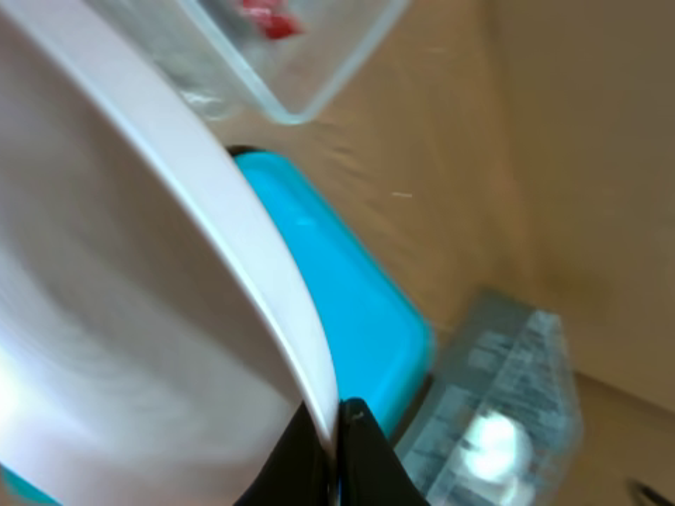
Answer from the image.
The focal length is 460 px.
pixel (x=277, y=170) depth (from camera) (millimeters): 375
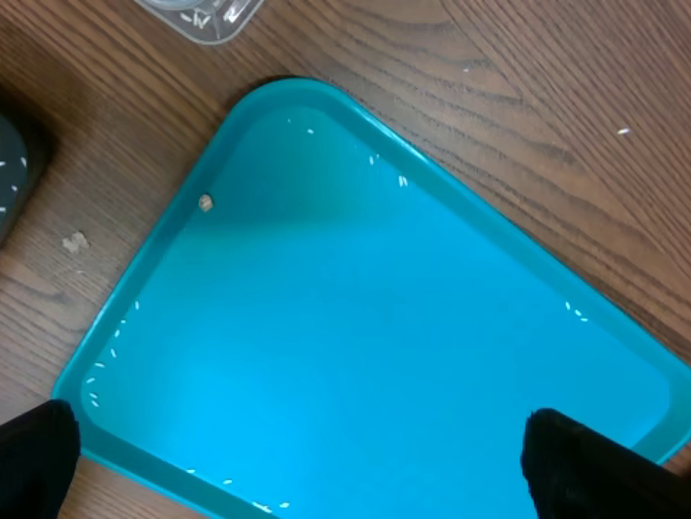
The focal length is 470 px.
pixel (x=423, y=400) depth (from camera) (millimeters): 352
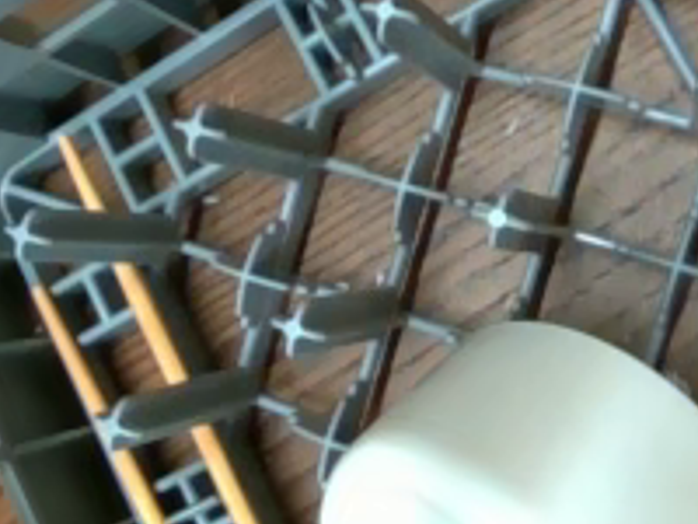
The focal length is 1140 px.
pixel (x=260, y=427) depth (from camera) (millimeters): 348
